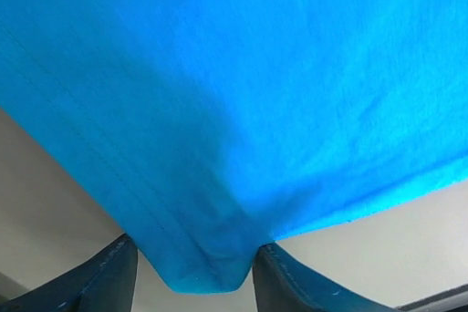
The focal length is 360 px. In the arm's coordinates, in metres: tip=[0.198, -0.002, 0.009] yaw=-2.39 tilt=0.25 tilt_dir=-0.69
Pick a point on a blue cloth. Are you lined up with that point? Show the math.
Blue cloth: pixel (234, 114)
Spot straight below the gripper: (193, 242)
Gap right in the picture ≈ 0.014 m
Gap up in the picture ≈ 0.058 m
Picture right, in the arm's axes = (cos(yaw), sin(yaw)) = (cos(-2.39), sin(-2.39)) = (-0.731, -0.683)
Picture up, in the arm's axes = (-sin(yaw), cos(yaw)) = (0.683, -0.731)
Move = gap right * picture right + gap up * picture up = 0.014 * (-0.731, -0.683) + 0.058 * (0.683, -0.731) = (0.029, -0.052) m
New position = tip + move = (0.198, -0.002) + (0.029, -0.052) = (0.227, -0.054) m
Distance to move = sqrt(0.029^2 + (-0.052)^2) = 0.060 m
Lined up (within 0.02 m)? 0.060 >= 0.02, so no
